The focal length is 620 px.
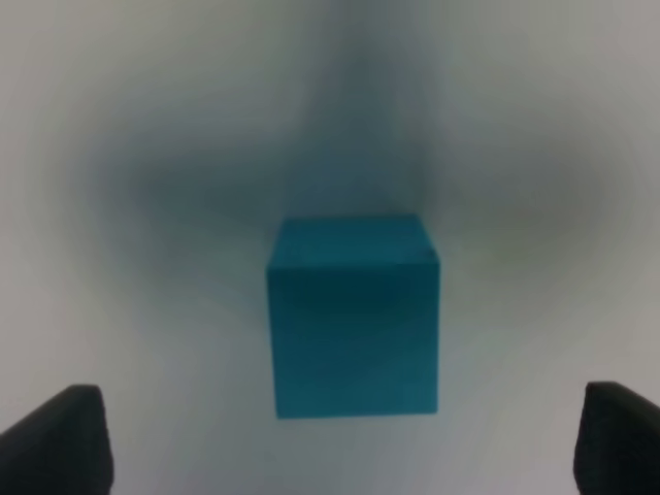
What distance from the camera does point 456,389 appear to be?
199 millimetres

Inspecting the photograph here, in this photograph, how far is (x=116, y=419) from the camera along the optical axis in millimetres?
103

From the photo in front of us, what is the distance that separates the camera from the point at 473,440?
206mm

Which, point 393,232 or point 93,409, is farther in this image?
point 393,232

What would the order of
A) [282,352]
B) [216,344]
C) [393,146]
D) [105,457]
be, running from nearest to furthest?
[105,457] < [282,352] < [393,146] < [216,344]

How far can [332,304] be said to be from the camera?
0.147 m

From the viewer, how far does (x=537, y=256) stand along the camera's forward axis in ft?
0.603

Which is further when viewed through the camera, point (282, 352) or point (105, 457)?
point (282, 352)

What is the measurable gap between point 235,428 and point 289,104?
4.19 inches

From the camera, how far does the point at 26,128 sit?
0.577 feet

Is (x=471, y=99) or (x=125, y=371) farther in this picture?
(x=125, y=371)

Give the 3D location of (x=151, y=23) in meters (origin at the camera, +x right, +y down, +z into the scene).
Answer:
(-0.048, -0.060, 0.165)

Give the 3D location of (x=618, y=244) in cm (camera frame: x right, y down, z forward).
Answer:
(8.1, -0.2, 18.2)

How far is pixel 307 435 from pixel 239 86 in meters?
0.113

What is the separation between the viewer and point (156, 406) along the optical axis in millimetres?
205

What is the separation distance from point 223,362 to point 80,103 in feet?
0.285

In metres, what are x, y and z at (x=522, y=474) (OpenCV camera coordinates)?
(0.062, 0.074, 0.209)

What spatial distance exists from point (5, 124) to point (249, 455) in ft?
0.413

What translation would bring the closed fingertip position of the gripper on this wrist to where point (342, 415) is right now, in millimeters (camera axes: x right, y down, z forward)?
(-2, 10, 31)

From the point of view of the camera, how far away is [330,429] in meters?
0.206

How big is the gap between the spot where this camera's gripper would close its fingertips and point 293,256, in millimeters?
43

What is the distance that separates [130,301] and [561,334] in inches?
5.20

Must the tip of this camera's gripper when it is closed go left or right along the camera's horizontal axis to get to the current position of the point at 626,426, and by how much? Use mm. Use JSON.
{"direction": "right", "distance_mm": 43}

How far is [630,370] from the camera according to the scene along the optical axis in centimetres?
19.5

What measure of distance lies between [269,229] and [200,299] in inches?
1.25

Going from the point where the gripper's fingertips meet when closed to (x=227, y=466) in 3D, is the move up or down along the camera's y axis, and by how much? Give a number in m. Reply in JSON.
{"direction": "down", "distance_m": 0.042}

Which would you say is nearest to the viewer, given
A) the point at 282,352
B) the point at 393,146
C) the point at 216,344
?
the point at 282,352
